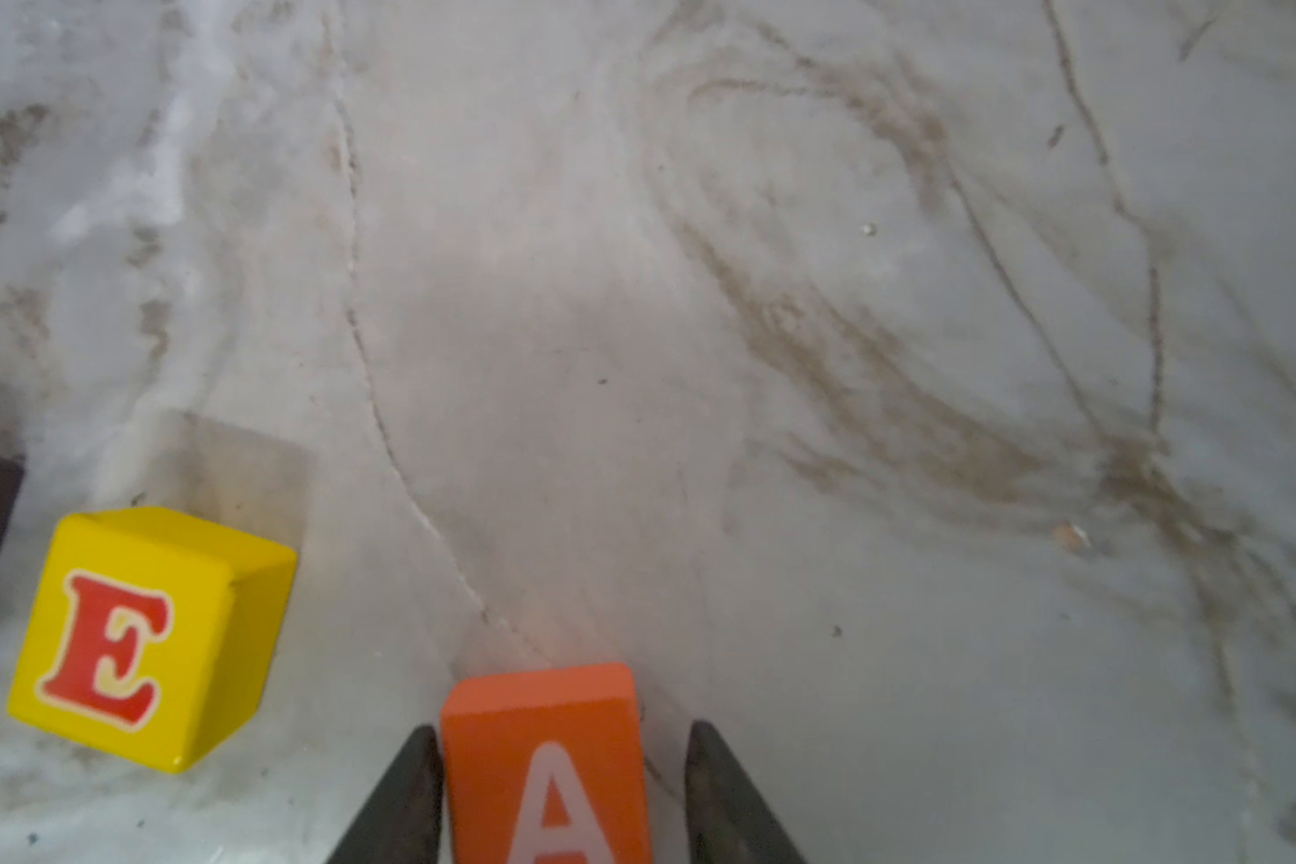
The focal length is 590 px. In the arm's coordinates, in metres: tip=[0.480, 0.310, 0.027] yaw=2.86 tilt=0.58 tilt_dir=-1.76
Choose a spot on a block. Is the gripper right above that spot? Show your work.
Block: pixel (551, 801)
Going straight down, the gripper lands at: (568, 756)
Gap right in the picture: about -0.002 m
Gap up in the picture: about -0.002 m
Picture right, in the arm's axes = (cos(yaw), sin(yaw)) = (cos(2.86), sin(2.86)) = (-0.961, 0.278)
Picture up, in the arm's axes = (-sin(yaw), cos(yaw)) = (-0.278, -0.961)
Move = gap right * picture right + gap up * picture up = -0.002 * (-0.961, 0.278) + (-0.002) * (-0.278, -0.961) = (0.002, 0.001) m
Goal = tip + move = (0.480, 0.310) + (0.002, 0.001) = (0.482, 0.311) m
Distance to move = sqrt(0.002^2 + 0.001^2) = 0.002 m
Lined up (within 0.02 m)? 0.002 < 0.02, so yes
